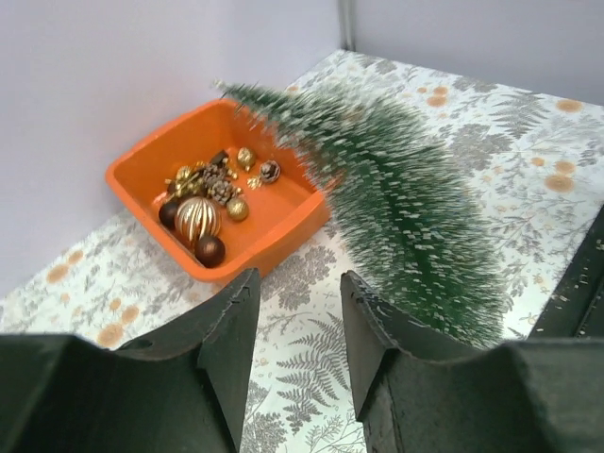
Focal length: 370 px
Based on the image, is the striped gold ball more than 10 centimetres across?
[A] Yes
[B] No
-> B
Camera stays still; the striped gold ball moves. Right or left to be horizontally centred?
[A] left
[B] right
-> B
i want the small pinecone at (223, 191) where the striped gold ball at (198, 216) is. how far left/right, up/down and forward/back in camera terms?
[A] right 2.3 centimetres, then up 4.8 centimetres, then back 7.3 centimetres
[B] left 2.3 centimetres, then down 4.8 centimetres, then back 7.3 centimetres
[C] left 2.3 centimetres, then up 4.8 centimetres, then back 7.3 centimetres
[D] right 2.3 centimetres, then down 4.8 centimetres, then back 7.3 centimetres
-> B
